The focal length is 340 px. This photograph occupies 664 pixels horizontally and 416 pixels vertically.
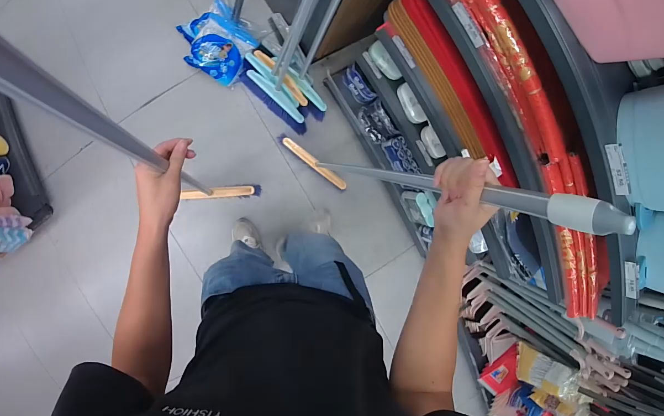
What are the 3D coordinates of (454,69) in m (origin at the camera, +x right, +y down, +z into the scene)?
(0.306, -0.323, 0.733)

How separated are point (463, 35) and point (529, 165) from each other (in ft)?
1.037

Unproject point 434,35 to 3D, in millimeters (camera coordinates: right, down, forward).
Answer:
(261, -404, 714)

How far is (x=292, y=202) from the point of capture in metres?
1.476

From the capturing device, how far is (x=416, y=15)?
27.99 inches

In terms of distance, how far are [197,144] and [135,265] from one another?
113.0 centimetres

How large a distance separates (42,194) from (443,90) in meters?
1.705

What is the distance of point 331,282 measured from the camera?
67.4 cm

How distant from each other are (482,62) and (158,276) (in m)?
0.724

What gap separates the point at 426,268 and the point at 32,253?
1.818 m

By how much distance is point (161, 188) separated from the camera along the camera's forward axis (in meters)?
0.401

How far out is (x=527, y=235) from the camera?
886 millimetres

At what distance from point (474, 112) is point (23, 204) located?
5.970 feet

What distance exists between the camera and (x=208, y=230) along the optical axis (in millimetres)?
1407

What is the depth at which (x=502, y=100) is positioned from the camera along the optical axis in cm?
63.9

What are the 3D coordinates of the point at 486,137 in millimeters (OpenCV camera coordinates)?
(393, -169, 774)

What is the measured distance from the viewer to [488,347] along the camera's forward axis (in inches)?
59.36

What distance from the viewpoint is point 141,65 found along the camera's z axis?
1301 millimetres
